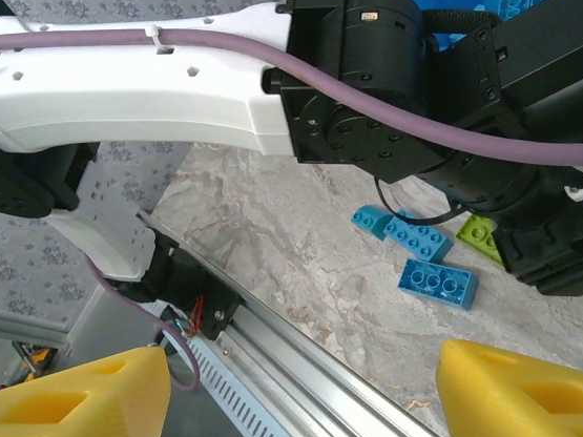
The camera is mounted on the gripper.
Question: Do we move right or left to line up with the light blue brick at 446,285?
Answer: right

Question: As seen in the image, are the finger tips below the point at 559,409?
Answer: no

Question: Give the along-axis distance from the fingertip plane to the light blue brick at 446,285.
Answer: 9.1 inches

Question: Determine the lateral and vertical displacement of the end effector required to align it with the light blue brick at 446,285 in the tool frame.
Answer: right 5.3 inches, down 5.8 inches

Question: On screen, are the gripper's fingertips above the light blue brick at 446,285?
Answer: no

